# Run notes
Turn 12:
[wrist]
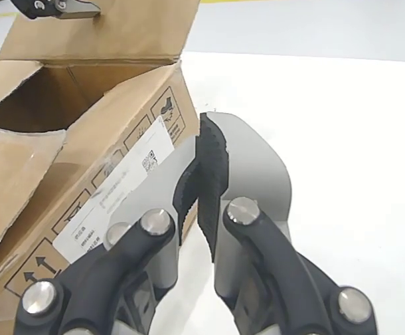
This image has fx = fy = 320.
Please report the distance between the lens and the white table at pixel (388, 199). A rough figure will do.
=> Around 310 millimetres
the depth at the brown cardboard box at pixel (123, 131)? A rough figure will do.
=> Around 242 millimetres
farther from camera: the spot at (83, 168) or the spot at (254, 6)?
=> The spot at (254, 6)
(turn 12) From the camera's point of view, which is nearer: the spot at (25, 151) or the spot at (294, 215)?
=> The spot at (25, 151)
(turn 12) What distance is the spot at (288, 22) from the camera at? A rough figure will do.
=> Around 1859 millimetres
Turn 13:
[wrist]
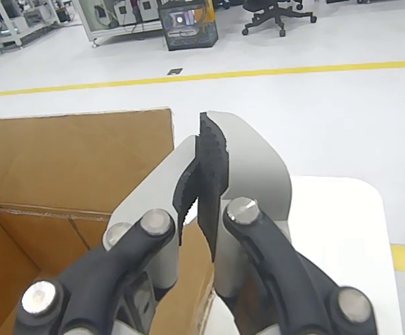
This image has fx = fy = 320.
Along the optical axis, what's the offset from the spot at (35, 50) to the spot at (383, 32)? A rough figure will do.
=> Around -1789 millimetres
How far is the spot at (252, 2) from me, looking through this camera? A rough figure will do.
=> Around 2973 millimetres
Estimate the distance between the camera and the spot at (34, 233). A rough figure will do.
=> Around 448 millimetres
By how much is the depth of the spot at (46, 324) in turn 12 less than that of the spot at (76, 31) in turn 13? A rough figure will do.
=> 4480 millimetres
